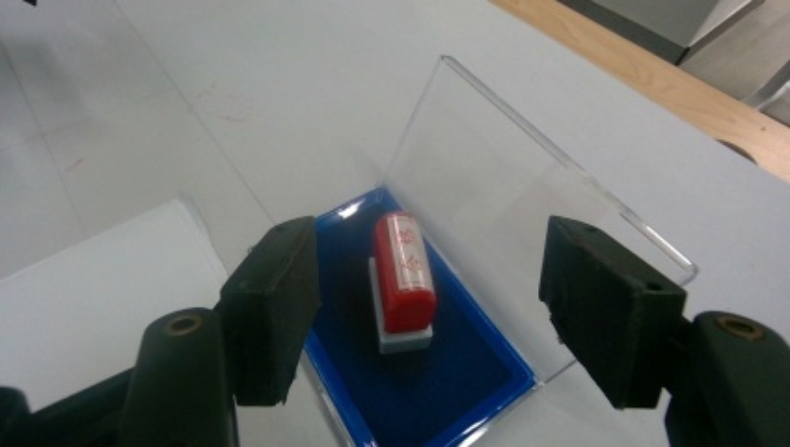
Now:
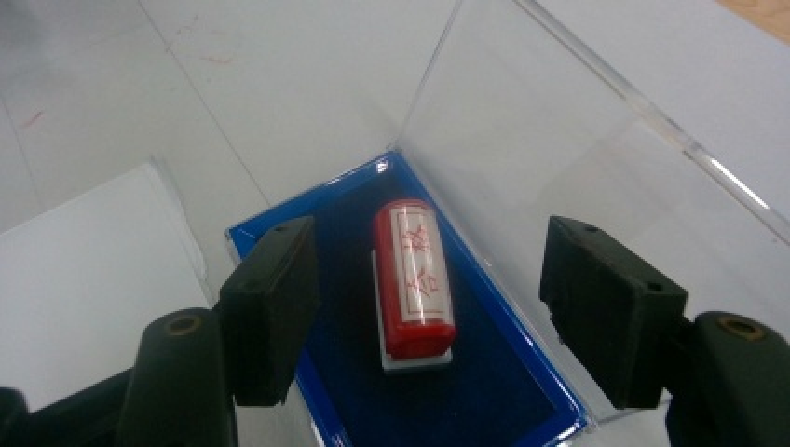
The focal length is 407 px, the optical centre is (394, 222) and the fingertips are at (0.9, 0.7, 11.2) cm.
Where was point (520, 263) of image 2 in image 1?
[484, 274]
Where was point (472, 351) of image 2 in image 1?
[447, 335]
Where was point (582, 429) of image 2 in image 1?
[532, 388]
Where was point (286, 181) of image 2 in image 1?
[292, 212]
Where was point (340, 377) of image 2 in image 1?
[345, 358]
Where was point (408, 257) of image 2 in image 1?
[401, 248]
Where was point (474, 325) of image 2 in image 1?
[447, 315]
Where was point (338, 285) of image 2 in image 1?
[340, 289]
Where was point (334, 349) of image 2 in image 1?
[340, 337]
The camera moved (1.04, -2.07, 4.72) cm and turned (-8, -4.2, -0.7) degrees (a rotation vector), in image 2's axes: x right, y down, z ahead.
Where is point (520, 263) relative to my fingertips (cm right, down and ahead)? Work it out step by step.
Same point in image 1: (484, 274)
Lens distortion: small
With the camera's turn undone = (484, 274) rotated by (8, 4.2, 0.7) degrees = (515, 219)
Disparity in y = 219 - 263 = -44 px
Pixels from centre = 219 - 222 = -3 px
Depth = (focal length × move down - pixels from centre × move ahead) / disparity = (407 × (-2.07) - (-3) × 4.72) / (-44) = (-842.49 - (-14.16)) / (-44) = -828.33 / (-44) = 18.8 cm
Right of the camera = (x - centre x) × depth / focal length = (520 - 394) × 18.8 / 407 = 5.8 cm
Down from the camera = (y - centre y) × depth / focal length = (263 - 222) × 18.8 / 407 = 1.9 cm
From the fingertips = (right, down, depth) - fingertips = (5.8, 1.9, 18.8) - (0.9, 0.7, 11.2) = (4.9, 1.2, 7.6) cm
Between the fingers? no
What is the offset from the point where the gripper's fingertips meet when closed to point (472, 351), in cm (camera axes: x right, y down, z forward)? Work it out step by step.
Same point in image 1: (447, 335)
Lens distortion: small
With the camera's turn undone = (447, 335) rotated by (8, 4.2, 0.7) degrees = (475, 277)
Disparity in y = 277 - 351 = -74 px
Pixels from centre = 277 - 222 = 55 px
Depth = (focal length × move down - pixels from centre × move ahead) / disparity = (407 × (-2.07) - 55 × 4.72) / (-74) = (-842.49 - 259.6) / (-74) = -1102.09 / (-74) = 14.9 cm
Right of the camera = (x - centre x) × depth / focal length = (472 - 394) × 14.9 / 407 = 2.9 cm
Down from the camera = (y - centre y) × depth / focal length = (351 - 222) × 14.9 / 407 = 4.7 cm
From the fingertips = (right, down, depth) - fingertips = (2.9, 4.7, 14.9) - (0.9, 0.7, 11.2) = (2.0, 4.0, 3.7) cm
Between the fingers? no
